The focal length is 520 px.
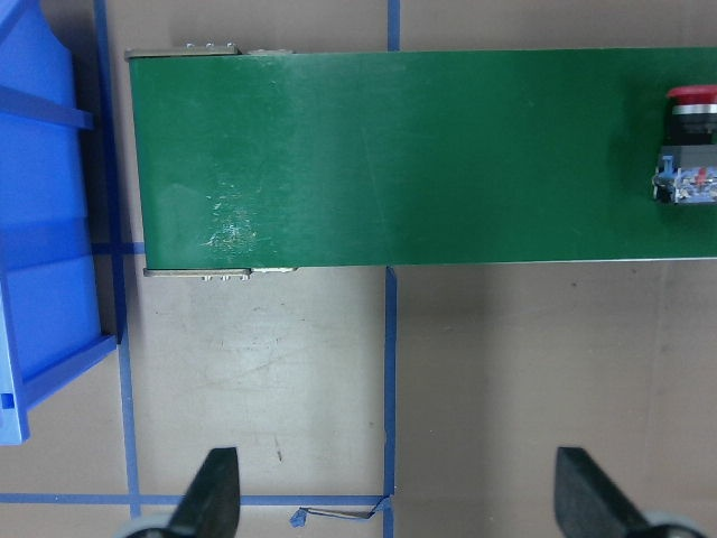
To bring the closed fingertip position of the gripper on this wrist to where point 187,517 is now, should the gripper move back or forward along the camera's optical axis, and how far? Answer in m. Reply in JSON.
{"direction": "back", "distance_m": 0.050}

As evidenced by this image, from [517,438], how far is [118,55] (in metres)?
0.483

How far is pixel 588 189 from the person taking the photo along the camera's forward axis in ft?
1.236

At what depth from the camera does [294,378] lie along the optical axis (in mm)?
473

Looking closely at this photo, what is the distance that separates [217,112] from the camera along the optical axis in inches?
14.54

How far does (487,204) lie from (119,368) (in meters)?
0.353

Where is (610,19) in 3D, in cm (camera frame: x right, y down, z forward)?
(20.3, -20.5, 42.3)

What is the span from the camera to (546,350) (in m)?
0.467

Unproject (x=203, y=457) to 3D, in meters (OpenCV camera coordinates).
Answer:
(-0.148, 0.174, 0.485)

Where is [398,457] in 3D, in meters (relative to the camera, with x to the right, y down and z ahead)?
(0.034, 0.174, 0.484)

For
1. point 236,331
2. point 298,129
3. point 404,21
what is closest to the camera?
point 298,129

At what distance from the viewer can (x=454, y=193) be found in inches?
14.85

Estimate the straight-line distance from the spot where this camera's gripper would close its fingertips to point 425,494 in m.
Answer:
0.366

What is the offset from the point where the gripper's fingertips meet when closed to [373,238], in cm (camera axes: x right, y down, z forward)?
(-0.3, -8.2, 22.2)

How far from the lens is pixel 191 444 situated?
0.483 metres

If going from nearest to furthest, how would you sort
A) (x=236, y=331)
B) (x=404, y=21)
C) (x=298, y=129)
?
1. (x=298, y=129)
2. (x=404, y=21)
3. (x=236, y=331)

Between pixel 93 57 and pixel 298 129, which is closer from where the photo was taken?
pixel 298 129

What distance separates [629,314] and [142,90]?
1.431 feet

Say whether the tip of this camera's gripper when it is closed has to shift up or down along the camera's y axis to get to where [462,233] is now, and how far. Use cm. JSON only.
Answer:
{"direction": "up", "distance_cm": 8.5}

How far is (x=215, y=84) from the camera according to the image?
1.202ft

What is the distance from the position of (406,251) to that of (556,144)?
132mm

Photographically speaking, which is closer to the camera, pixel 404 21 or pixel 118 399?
pixel 404 21

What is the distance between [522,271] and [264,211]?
23.0cm

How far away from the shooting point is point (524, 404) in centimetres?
47.5

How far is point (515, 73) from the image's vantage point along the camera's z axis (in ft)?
1.197

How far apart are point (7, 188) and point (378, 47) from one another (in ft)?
0.955

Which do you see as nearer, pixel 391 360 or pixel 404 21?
pixel 404 21
